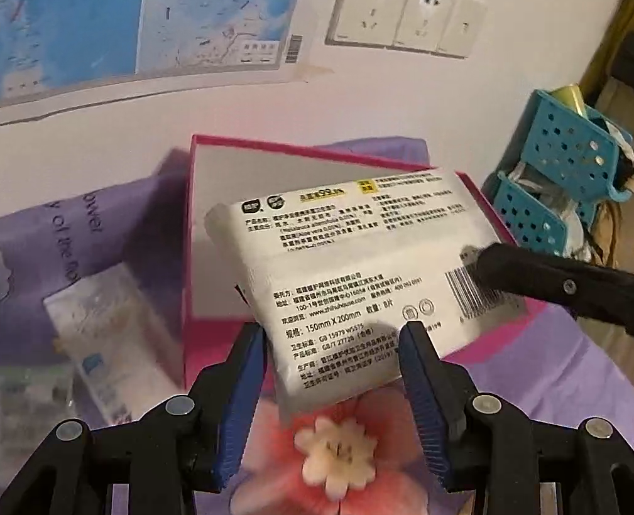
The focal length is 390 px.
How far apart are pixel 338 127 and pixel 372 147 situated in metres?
0.060

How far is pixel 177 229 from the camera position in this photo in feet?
1.115

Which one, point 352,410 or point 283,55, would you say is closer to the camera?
point 352,410

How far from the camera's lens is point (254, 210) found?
138mm

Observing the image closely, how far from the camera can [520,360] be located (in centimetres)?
34.6

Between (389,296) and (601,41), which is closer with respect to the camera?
(389,296)

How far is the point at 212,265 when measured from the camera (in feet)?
0.704

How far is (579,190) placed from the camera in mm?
672

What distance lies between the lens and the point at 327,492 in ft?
0.759

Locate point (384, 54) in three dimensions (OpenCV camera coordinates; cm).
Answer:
(7.3, -22.1, 37.9)

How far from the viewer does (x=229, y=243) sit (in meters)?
0.135

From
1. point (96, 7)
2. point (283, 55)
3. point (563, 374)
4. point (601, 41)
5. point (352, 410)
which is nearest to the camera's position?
point (96, 7)

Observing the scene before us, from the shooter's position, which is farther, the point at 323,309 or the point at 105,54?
the point at 105,54

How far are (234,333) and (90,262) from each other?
0.614ft

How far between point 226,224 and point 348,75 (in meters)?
0.304

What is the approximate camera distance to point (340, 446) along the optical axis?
0.258 metres

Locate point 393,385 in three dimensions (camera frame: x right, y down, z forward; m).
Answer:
(0.062, 0.106, 0.304)

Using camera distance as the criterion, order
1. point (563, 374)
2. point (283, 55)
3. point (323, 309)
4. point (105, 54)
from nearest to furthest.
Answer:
point (323, 309) → point (105, 54) → point (283, 55) → point (563, 374)

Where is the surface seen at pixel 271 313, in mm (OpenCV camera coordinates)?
(-15, 18, 123)

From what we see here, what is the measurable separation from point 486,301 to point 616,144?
2.295ft

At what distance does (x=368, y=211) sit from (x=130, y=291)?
0.753 feet

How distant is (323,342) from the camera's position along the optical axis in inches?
4.78

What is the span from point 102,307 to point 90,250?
0.056 metres
